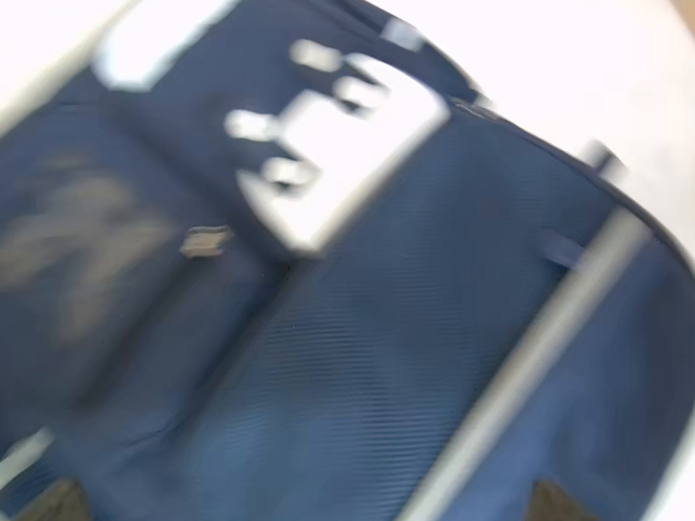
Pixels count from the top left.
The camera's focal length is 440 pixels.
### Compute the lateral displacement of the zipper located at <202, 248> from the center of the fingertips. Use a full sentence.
The off-center distance of the zipper located at <202, 248> from the gripper centerline is 5.9 cm to the left.

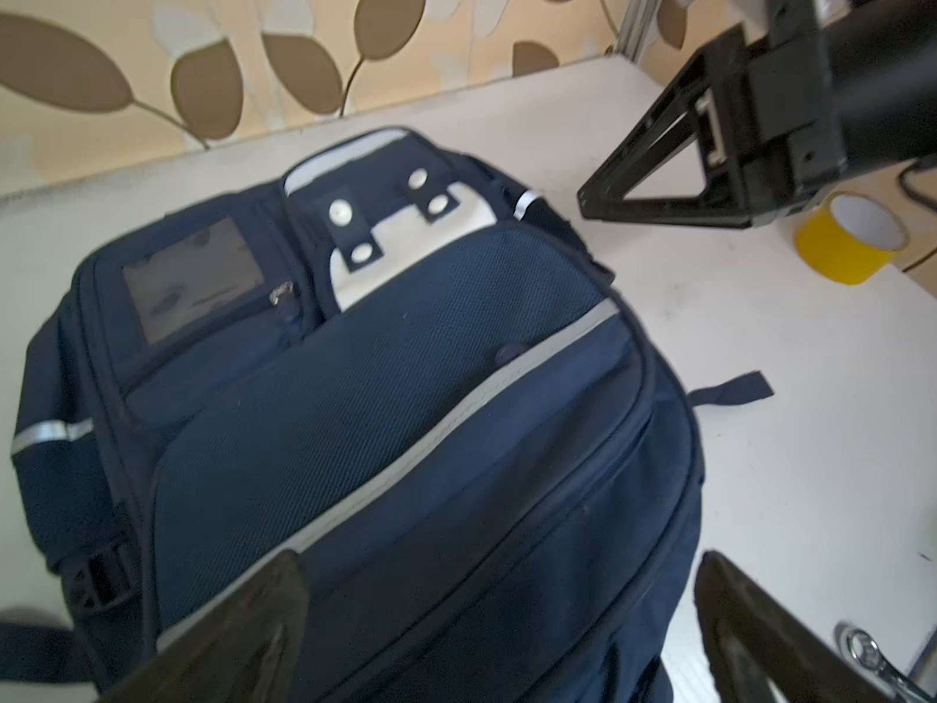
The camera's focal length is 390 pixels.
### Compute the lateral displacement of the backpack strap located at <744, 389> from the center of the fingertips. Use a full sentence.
The off-center distance of the backpack strap located at <744, 389> from the gripper centerline is 21.9 cm to the right.

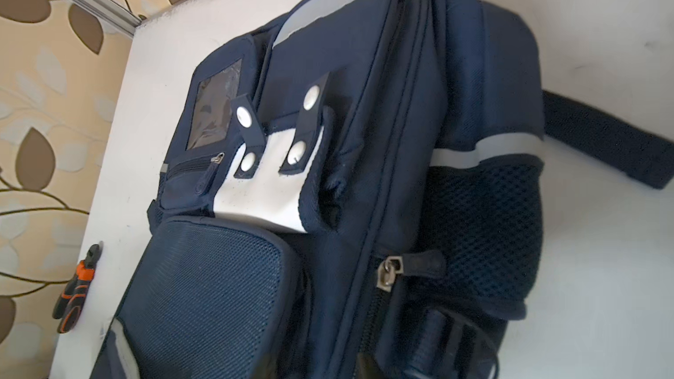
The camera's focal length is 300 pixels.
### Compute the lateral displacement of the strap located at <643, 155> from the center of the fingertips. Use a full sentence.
The off-center distance of the strap located at <643, 155> from the gripper centerline is 19.2 cm to the right.

